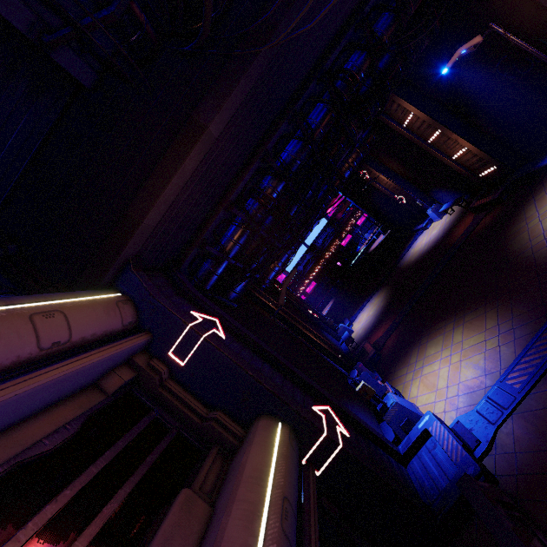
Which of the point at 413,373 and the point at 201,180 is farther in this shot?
the point at 413,373

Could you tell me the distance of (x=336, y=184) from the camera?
19.1 m

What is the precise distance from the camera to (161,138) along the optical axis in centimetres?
619

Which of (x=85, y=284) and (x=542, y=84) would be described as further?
(x=542, y=84)

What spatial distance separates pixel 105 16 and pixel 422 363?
1333 cm

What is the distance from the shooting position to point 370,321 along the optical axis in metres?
19.7

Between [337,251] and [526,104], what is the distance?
4431cm

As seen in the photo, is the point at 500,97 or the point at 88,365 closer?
the point at 88,365

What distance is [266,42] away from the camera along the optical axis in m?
5.79

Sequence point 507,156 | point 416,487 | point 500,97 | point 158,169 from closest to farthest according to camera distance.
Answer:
point 158,169 < point 416,487 < point 500,97 < point 507,156

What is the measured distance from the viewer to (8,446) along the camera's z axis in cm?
357

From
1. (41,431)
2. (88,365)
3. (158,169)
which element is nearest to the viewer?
(41,431)

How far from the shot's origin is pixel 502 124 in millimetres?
12736

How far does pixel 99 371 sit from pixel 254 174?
23.5ft

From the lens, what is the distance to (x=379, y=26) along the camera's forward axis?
30.8 ft

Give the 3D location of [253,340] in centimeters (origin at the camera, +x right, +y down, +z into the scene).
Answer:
(-59, 202, 838)

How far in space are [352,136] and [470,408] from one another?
9.72 m

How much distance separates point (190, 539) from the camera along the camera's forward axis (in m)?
3.75

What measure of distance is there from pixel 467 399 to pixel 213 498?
7.18 meters

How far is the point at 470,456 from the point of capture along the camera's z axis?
6107mm

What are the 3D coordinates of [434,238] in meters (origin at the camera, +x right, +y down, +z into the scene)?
(11.24, -2.46, 19.32)

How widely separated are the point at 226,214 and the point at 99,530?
26.8ft

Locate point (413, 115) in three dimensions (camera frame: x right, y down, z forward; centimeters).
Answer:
(753, -852, 1488)
